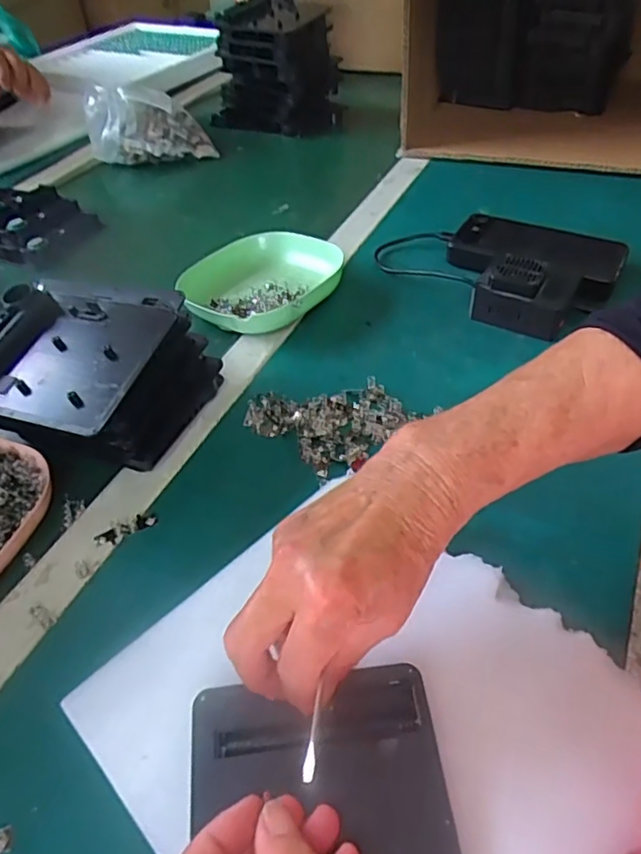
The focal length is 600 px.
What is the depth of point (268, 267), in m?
0.55
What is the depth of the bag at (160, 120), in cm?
80.6
